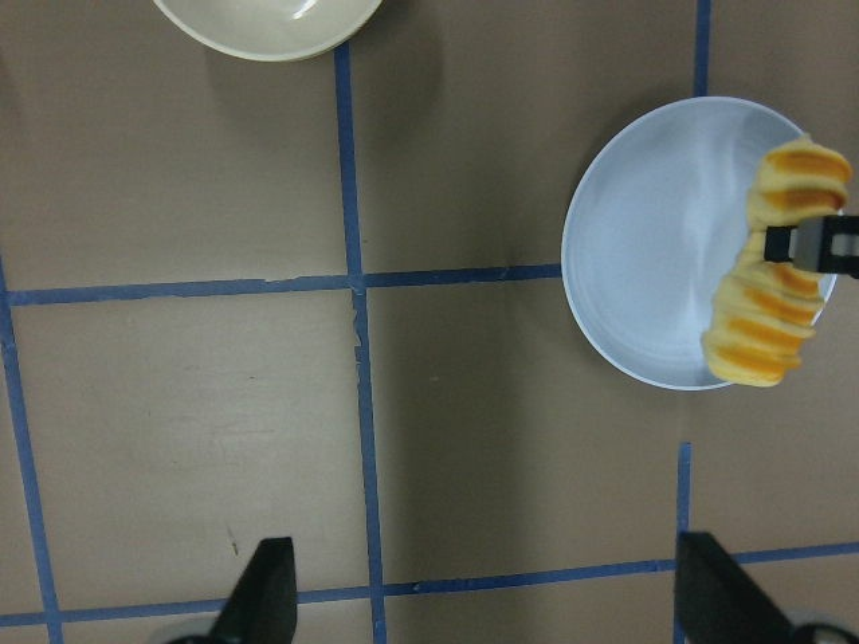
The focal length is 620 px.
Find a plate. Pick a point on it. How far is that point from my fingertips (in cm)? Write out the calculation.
Where the fingertips would meet: at (481, 547), depth ≈ 16.0 cm
Plate: at (654, 228), depth ≈ 44.2 cm
Forward = object depth − fingertip depth = 44.2 − 16.0 = 28.2 cm
Right of the fingertips ≈ 14.4 cm
Down from the fingertips ≈ -12.5 cm
Total distance = √(forward² + right² + down²) = √(28.2² + 14.4² + (-12.5)²) = 34.0 cm
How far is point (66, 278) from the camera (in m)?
0.419
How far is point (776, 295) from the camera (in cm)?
36.4
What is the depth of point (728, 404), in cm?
47.4
